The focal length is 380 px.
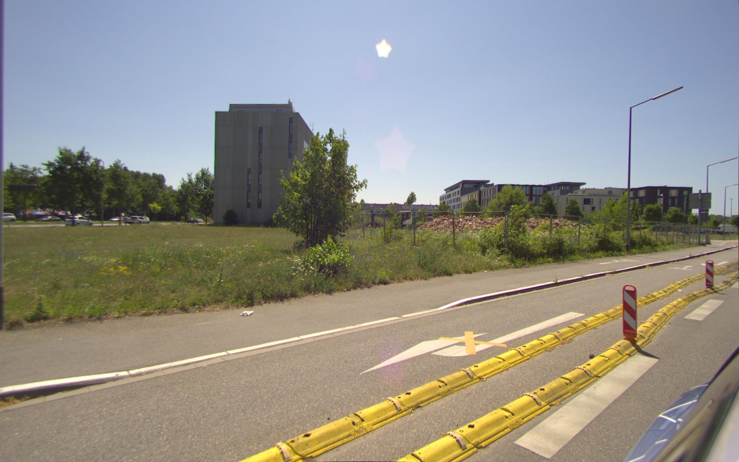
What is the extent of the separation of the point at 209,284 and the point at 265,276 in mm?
1128

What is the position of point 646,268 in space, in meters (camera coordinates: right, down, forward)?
(11.11, 1.58, 15.04)

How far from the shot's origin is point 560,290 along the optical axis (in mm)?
9287

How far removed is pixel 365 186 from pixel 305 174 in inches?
101

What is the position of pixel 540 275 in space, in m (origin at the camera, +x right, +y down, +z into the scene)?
(5.29, 1.40, 11.49)

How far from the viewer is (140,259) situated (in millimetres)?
10538

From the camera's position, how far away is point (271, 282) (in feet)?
25.9

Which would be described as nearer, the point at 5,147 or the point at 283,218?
the point at 5,147

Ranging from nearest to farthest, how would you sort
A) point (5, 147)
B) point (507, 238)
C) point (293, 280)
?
point (5, 147) < point (293, 280) < point (507, 238)

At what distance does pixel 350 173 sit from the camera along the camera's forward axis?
56.1ft

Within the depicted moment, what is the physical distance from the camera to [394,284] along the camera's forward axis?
9135mm

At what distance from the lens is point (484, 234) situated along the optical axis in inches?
618

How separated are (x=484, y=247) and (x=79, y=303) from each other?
12991mm

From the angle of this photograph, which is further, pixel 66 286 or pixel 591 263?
pixel 591 263

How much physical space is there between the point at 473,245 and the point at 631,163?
13018 millimetres

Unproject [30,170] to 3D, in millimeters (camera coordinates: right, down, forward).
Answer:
(-63816, -10318, 73015)

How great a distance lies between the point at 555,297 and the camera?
8.30 meters

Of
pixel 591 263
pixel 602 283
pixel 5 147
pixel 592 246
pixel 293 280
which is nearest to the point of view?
pixel 5 147

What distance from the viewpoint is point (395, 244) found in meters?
20.3

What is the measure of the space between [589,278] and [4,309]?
13315 mm

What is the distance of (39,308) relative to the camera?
5330 millimetres

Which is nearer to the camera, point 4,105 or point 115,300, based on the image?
point 4,105

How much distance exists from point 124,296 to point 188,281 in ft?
5.32
